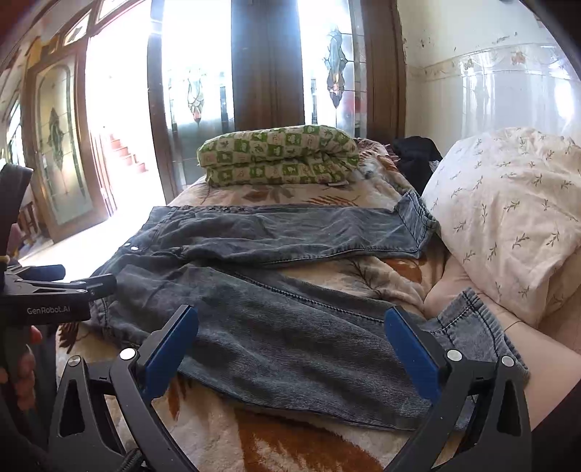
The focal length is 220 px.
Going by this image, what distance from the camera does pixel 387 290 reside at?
275mm

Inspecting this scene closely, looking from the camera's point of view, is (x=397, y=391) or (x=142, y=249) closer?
(x=397, y=391)

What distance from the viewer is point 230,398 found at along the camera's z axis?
6.46 inches

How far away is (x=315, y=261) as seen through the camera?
0.327 metres

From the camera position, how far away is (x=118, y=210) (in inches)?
69.70

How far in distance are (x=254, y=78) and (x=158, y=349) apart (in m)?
1.358

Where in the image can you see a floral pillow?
[508, 214]

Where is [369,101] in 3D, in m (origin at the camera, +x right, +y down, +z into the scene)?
(0.453, -0.786, 1.014)

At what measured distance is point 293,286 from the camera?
0.293 meters

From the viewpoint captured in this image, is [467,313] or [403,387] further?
[467,313]

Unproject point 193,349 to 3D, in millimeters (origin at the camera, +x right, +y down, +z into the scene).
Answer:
(-97, 109, 195)

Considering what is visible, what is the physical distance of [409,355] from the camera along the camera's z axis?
77mm

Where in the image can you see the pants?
[276, 291]

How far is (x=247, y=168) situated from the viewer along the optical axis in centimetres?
60.7

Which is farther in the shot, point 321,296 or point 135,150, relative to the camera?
point 135,150

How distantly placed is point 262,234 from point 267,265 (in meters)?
0.089

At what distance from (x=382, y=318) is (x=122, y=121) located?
4.545 meters

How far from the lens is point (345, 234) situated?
0.362 m

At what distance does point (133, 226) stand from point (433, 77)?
224.0 cm
